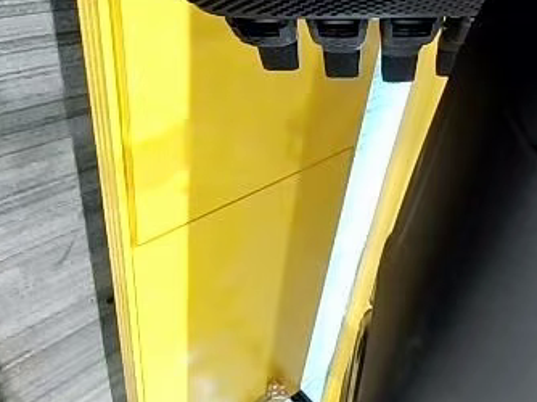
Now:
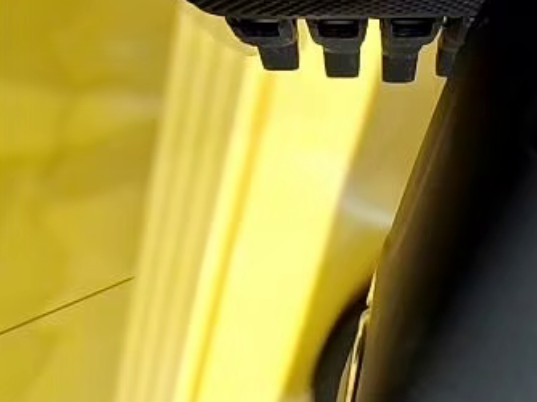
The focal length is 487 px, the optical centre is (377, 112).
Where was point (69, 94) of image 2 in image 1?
hidden
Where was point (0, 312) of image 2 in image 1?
[207, 197]
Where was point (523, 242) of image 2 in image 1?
on the gripper
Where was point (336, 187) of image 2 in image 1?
out of view
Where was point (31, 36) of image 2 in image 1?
out of view
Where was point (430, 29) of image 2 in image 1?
on the gripper
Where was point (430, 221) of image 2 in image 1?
on the gripper
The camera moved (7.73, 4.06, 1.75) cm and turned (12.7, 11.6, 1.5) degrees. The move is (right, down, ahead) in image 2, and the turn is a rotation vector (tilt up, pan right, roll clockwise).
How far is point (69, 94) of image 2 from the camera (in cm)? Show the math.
Match in image 1: hidden, so can't triangulate
Depth by eye ≈ 57.5 cm
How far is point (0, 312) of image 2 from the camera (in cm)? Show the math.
Match in image 1: (207, 197)
Lens distortion: small
With the camera's turn undone = (207, 197) rotated by (-12.7, -11.6, -1.5) degrees = (72, 338)
Parallax in x = 72 − 0 = 72 px
Pixels from centre = 72 − 377 = -305 px
Depth = (focal length × move right − pixels from centre × move ahead) / parallax = (487 × 7.73 − (-305) × 1.75) / 72 = (3764.51 − (-533.75)) / 72 = 4298.26 / 72 = 59.7 cm
